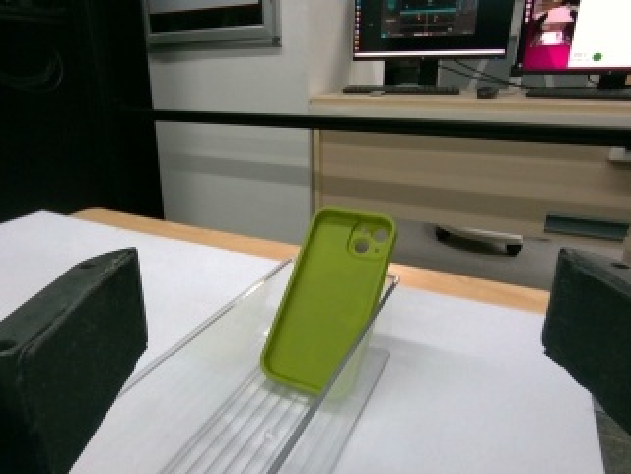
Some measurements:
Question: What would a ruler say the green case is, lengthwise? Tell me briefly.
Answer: It's about 152 mm long.

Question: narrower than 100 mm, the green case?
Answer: yes

